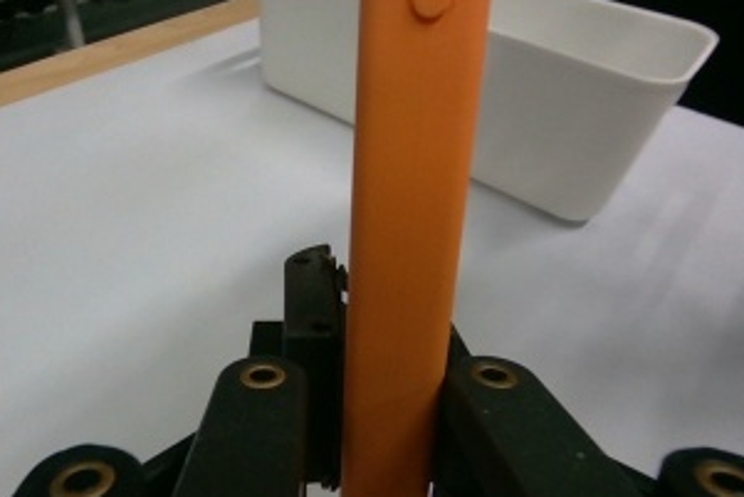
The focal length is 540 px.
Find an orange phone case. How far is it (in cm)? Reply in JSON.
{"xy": [421, 30], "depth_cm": 5.8}
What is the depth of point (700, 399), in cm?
24.1
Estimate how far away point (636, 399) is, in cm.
23.9
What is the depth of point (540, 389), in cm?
7.2
